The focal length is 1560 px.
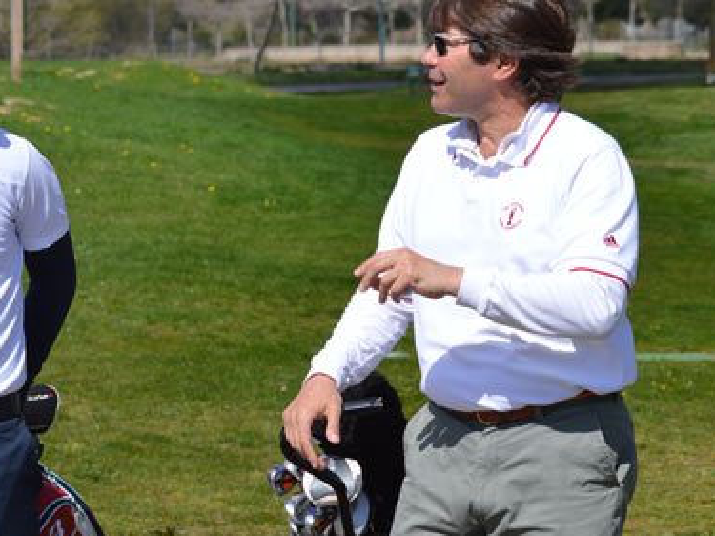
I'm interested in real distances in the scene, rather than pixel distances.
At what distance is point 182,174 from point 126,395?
9830mm

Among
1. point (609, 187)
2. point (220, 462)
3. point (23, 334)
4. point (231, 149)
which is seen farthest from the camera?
point (231, 149)

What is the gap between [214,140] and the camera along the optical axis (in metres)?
23.0

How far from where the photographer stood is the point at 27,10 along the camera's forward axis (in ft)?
185

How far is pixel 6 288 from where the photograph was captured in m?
3.78

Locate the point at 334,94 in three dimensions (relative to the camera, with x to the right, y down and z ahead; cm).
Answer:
(-63, -480, 4318)

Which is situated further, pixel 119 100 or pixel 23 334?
pixel 119 100

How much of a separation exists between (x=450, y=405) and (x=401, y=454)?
2.19 feet

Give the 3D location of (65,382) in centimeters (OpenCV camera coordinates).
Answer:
(-209, 82, 1112)

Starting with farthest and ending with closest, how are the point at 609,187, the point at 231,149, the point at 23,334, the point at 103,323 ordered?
1. the point at 231,149
2. the point at 103,323
3. the point at 23,334
4. the point at 609,187

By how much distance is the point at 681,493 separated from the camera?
856cm

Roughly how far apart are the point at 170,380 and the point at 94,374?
0.58 metres

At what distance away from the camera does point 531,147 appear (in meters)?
3.38

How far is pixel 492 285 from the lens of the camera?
10.2ft

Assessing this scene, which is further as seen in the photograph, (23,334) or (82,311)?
(82,311)

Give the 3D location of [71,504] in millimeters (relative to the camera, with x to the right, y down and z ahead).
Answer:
(-753, 623, 4082)

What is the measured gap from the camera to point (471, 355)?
3.40 metres

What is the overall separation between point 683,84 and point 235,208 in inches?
1028

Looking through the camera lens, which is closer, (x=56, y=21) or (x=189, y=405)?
(x=189, y=405)

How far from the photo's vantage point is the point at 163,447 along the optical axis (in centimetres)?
946

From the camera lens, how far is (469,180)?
3.41 meters

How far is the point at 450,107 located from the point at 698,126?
88.2 ft

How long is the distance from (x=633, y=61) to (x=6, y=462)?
60107 mm
